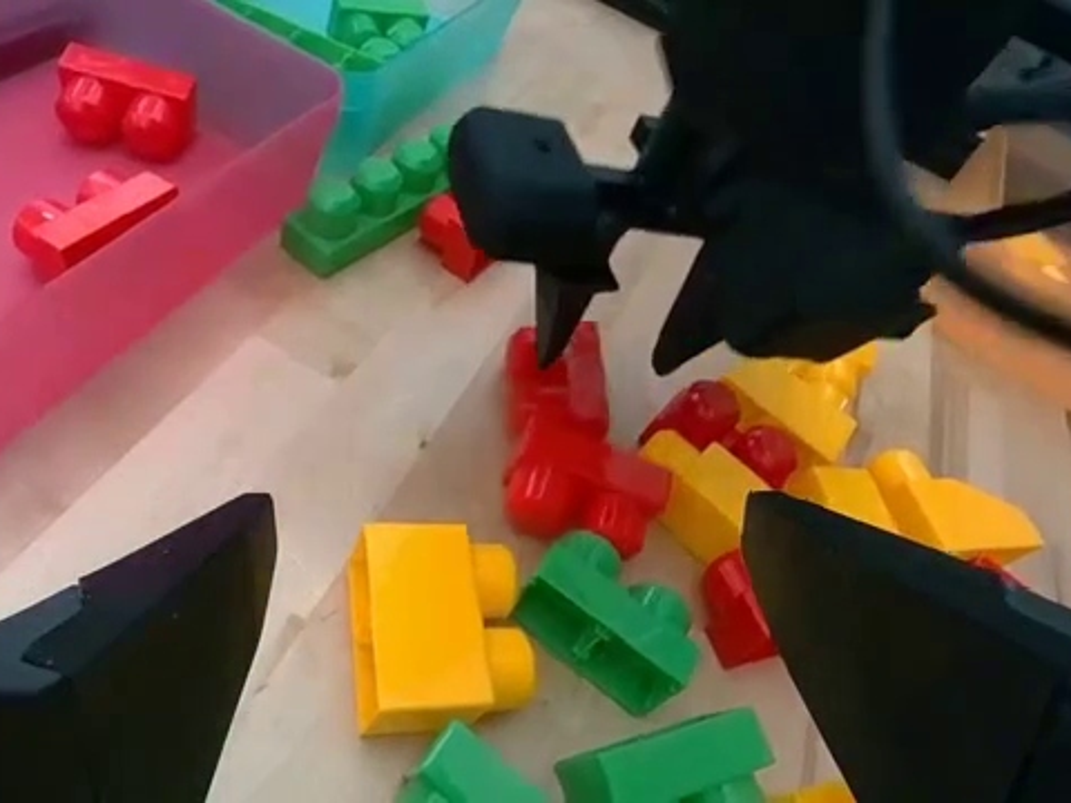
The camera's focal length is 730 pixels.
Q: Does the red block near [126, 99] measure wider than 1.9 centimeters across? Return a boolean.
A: true
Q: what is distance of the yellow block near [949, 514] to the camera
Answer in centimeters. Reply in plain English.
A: The z-distance from the camera to the yellow block near [949, 514] is 33.1 centimeters.
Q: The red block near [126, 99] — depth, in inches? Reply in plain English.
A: The red block near [126, 99] appears at a camera distance of 14.5 inches.
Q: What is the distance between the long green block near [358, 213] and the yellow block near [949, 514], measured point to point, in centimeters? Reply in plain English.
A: The distance separating the long green block near [358, 213] and the yellow block near [949, 514] is roughly 31.5 centimeters.
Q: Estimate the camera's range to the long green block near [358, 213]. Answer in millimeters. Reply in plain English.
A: The distance between the lens and the long green block near [358, 213] is 362 millimeters.
